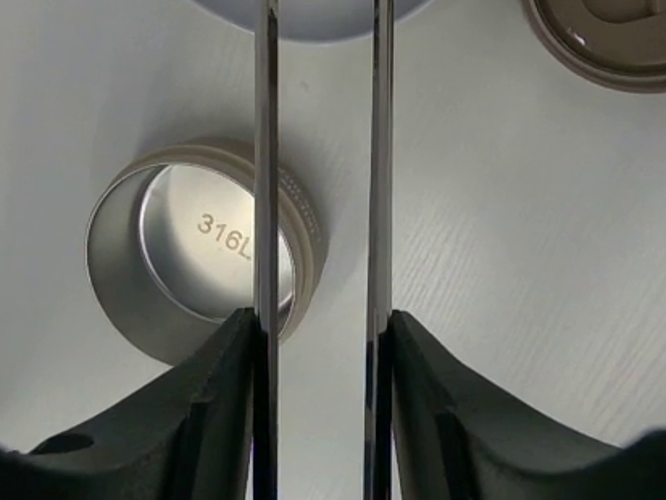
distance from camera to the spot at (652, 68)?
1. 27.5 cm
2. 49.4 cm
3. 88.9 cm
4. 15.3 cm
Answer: 1
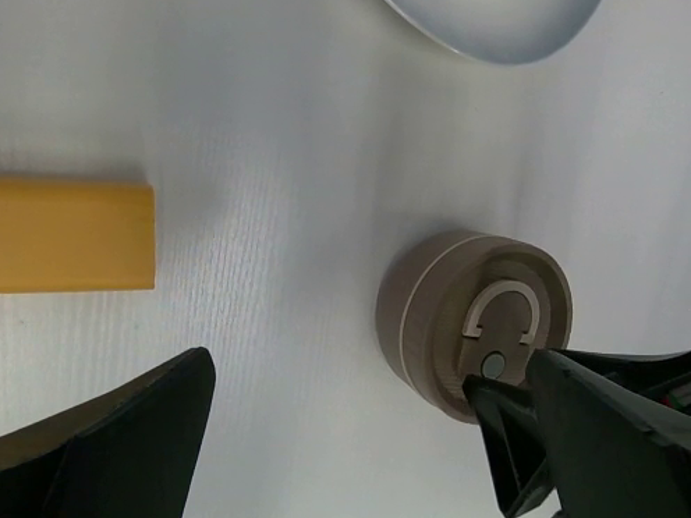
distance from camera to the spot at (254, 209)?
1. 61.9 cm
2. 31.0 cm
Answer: 2
